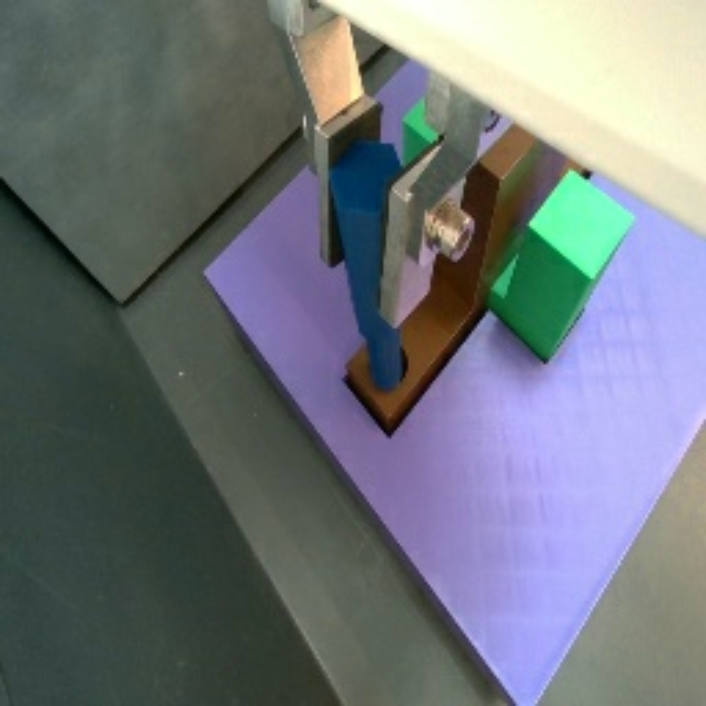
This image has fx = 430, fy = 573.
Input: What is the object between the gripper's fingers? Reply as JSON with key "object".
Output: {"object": "blue peg"}
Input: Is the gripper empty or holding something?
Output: The gripper is holding something.
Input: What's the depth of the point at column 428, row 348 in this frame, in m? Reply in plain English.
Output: The point at column 428, row 348 sits 0.212 metres from the camera.
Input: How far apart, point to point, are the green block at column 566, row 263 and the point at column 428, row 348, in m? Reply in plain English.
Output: The point at column 428, row 348 lies at a distance from the green block at column 566, row 263 of about 0.068 metres.
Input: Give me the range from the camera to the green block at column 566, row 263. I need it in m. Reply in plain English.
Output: From the lens, the green block at column 566, row 263 is about 0.170 metres away.
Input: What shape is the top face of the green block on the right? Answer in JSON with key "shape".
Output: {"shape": "rectangular"}
